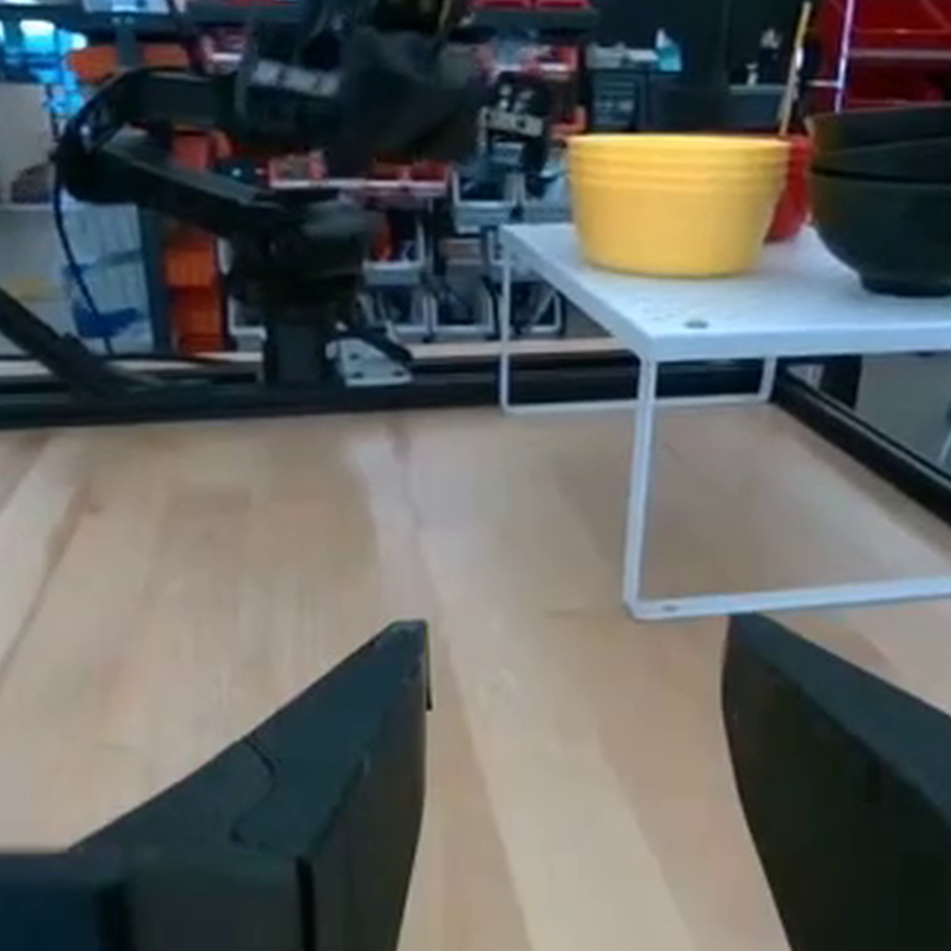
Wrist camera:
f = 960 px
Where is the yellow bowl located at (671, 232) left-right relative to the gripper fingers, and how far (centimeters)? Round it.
right 9 centimeters

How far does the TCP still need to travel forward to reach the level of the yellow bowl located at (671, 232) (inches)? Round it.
16 inches

